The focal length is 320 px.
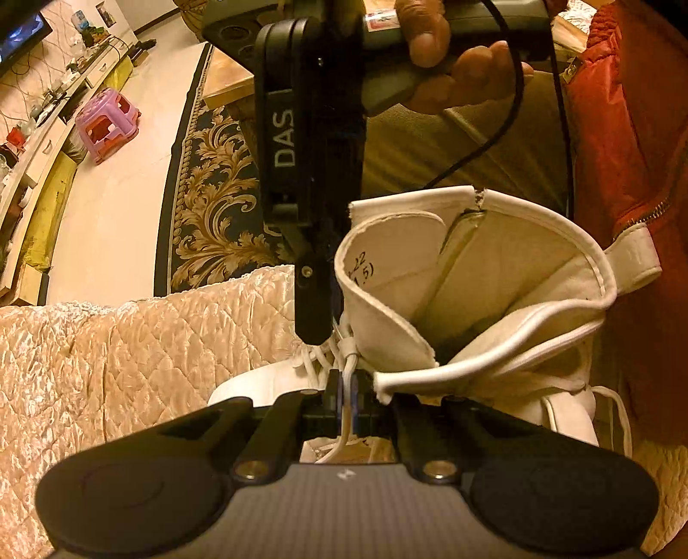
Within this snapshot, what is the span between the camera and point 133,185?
105.4cm

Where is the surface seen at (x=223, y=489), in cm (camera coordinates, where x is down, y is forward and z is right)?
(3.6, 4.9, -2.3)

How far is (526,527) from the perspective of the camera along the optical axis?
36 millimetres

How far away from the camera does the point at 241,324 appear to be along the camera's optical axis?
1.122 feet

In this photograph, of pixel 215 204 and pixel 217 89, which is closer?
pixel 217 89

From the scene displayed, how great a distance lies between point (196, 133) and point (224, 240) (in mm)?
615

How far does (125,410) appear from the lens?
0.318m

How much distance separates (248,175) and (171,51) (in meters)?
1.988

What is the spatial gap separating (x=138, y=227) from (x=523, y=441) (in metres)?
1.245

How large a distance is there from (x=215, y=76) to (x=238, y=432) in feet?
1.876

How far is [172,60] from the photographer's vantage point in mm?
1533

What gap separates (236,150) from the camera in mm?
1002

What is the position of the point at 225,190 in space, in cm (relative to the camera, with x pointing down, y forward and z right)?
(-35.9, 94.8, -40.0)

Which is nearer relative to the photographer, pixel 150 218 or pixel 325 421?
pixel 325 421

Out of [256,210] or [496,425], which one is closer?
[496,425]

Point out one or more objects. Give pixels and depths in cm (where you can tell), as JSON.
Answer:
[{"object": "quilted cream satin sofa cover", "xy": [129, 353], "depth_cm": 34.5}, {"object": "white leather high-top boot", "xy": [473, 275]}]

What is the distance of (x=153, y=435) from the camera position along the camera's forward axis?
6.2cm

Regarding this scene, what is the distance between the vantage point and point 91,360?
0.345 metres
